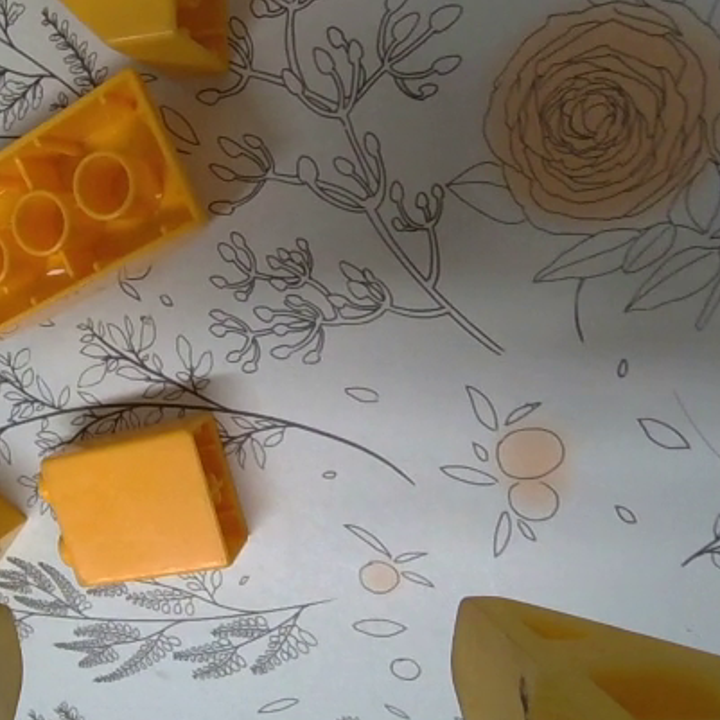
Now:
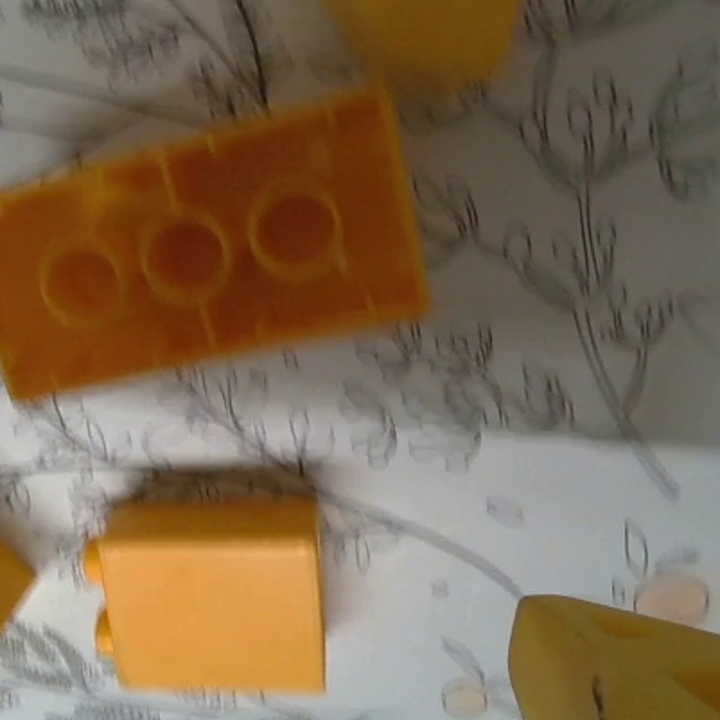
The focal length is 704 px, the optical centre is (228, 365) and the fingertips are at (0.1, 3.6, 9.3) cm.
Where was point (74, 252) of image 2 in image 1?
out of view
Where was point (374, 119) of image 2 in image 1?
[128, 92]
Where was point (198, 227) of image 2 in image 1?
[44, 201]
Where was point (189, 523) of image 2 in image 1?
[108, 438]
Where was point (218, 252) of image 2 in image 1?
[60, 216]
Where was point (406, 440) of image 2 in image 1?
[267, 345]
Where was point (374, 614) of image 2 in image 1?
[282, 506]
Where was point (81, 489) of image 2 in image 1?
[42, 434]
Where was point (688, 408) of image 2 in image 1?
[484, 270]
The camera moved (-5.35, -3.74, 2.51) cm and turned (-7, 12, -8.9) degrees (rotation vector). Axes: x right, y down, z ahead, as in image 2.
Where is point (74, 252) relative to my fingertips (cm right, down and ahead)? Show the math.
Match in image 1: out of view, so can't triangulate
Depth by eye ≈ 10.3 cm
Right of the camera = (x - centre x) * depth / focal length = (74 - 228) * 10.3 / 704 = -2.3 cm
Down from the camera = (y - centre y) * depth / focal length = (252 - 365) * 10.3 / 704 = -1.7 cm
From the fingertips = (right, down, depth) - fingertips = (-2.3, -1.7, 10.3) - (0.1, 3.6, 9.3) = (-2.4, -5.3, 1.0) cm
Between the fingers? no
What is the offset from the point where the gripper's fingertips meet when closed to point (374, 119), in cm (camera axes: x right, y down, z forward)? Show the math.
Match in image 1: (128, 92)
Lens distortion: small
Without the rotation = (128, 92) rotated by (7, -12, 8.9) degrees = (17, -55)
Shift in x = 17 - 374 = -357 px
Pixels from centre = 17 - 228 = -211 px
Depth = (focal length * move right - pixels from centre * move ahead) / shift = (704 * (-5.35) - (-211) * 2.51) / (-357) = (-3766.4 - (-529.61)) / (-357) = -3236.79 / (-357) = 9.1 cm
Right of the camera = (x - centre x) * depth / focal length = (374 - 228) * 9.1 / 704 = 1.9 cm
Down from the camera = (y - centre y) * depth / focal length = (119 - 365) * 9.1 / 704 = -3.2 cm
From the fingertips = (right, down, depth) - fingertips = (1.9, -3.2, 9.1) - (0.1, 3.6, 9.3) = (1.8, -6.8, -0.2) cm
Between the fingers? no
